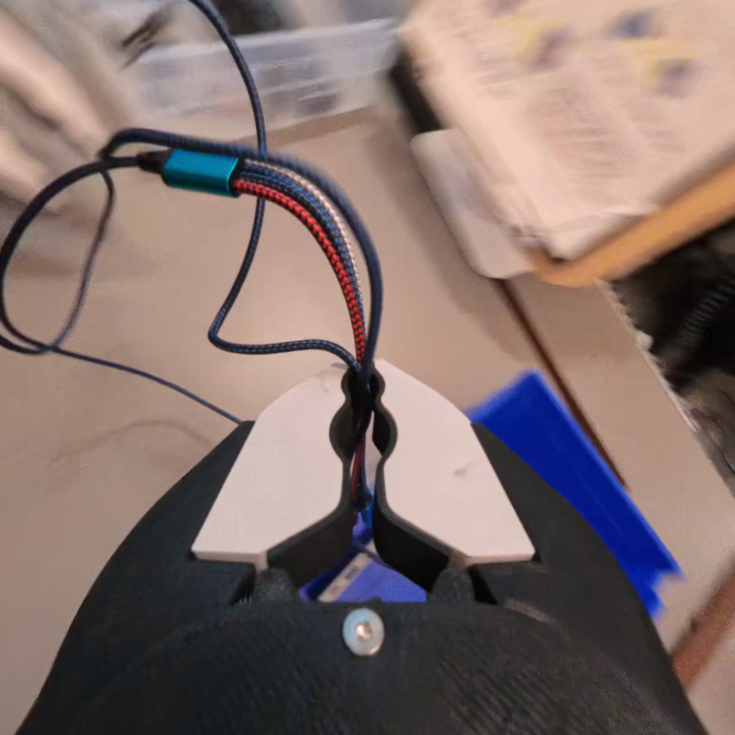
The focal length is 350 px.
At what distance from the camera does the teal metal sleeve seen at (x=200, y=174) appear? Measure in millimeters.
Looking through the camera, the teal metal sleeve seen at (x=200, y=174) is about 107 millimeters away.

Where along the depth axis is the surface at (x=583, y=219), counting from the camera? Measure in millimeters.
Along the camera's viewing axis, the surface at (x=583, y=219) is 329 millimeters out.

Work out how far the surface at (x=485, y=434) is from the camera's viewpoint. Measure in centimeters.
Relative to the camera, the surface at (x=485, y=434) sits at a depth of 9.1 centimeters.

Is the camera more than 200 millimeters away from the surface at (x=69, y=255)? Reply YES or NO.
YES

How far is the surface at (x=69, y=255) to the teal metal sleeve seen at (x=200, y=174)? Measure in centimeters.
The estimated distance from the teal metal sleeve seen at (x=200, y=174) to the surface at (x=69, y=255) is 29.6 centimeters.

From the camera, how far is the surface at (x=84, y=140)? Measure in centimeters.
Along the camera's viewing axis, the surface at (x=84, y=140) is 26.3 centimeters out.

